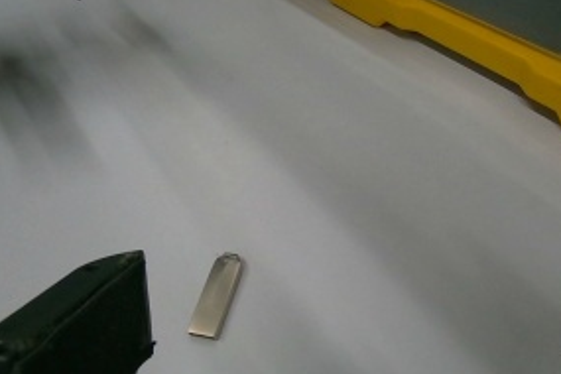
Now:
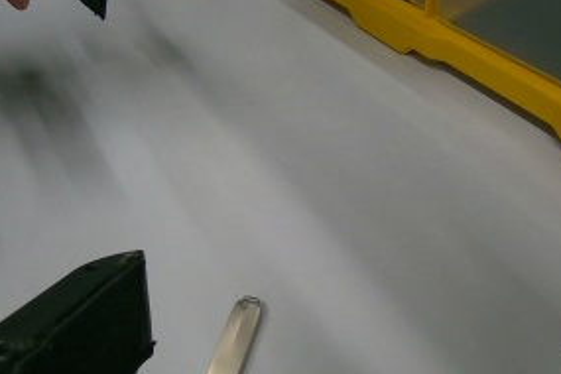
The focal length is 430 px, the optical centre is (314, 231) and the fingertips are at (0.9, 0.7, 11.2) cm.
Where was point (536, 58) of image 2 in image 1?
[501, 19]
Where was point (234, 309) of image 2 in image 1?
[214, 265]
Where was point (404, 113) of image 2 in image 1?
[378, 81]
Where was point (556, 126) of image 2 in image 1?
[522, 85]
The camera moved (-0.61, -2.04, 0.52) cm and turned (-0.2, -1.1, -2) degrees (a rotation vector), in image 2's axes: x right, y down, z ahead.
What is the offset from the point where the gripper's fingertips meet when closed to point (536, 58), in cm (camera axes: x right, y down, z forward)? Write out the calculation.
In image 1: (501, 19)
Lens distortion: small
Corrected for the turn = (501, 19) rotated by (0.2, 1.1, 2) degrees = (519, 22)
Shift in y = 22 − 58 = -36 px
Pixels from centre = 22 − 231 = -209 px
Depth = (focal length × move down − pixels from centre × move ahead) / shift = (430 × (-2.04) − (-209) × 0.52) / (-36) = (-877.2 − (-108.68)) / (-36) = -768.52 / (-36) = 21.3 cm
Right of the camera ≈ 11.1 cm
Down from the camera ≈ -8.7 cm
Offset = (right, down, depth) − fingertips = (11.1, -8.7, 21.3) − (0.9, 0.7, 11.2) = (10.2, -9.4, 10.1) cm
Between the fingers? no
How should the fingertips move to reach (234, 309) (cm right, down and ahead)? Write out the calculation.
In image 1: (214, 265)
Lens distortion: small
Corrected for the turn = (214, 265) rotated by (0.2, 1.1, 2) degrees = (222, 260)
Shift in y = 260 − 309 = -49 px
Pixels from centre = 260 − 231 = 29 px
Depth = (focal length × move down − pixels from centre × move ahead) / shift = (430 × (-2.04) − 29 × 0.52) / (-49) = (-877.2 − 15.08) / (-49) = -892.28 / (-49) = 18.2 cm
Right of the camera = (x − centre x) × depth / focal length = (234 − 314) × 18.2 / 430 = -3.4 cm
Down from the camera = (y − centre y) × depth / focal length = (309 − 231) × 18.2 / 430 = 3.3 cm
Offset = (right, down, depth) − fingertips = (-3.4, 3.3, 18.2) − (0.9, 0.7, 11.2) = (-4.3, 2.6, 7.0) cm
Between the fingers? no
